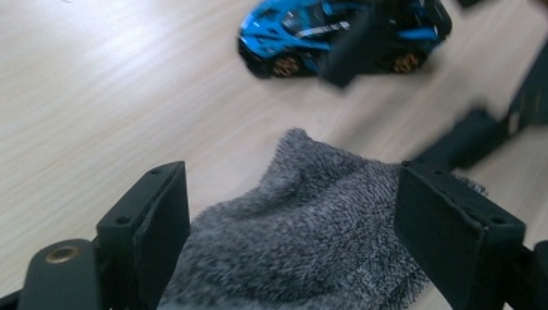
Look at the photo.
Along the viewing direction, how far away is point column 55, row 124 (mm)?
206 millimeters
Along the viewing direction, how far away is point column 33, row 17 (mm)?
256 millimeters
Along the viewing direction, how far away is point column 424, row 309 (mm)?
167 millimeters
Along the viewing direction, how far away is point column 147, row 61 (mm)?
240 millimeters
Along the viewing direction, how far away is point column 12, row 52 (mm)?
235 millimeters
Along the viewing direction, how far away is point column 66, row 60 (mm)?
235 millimeters
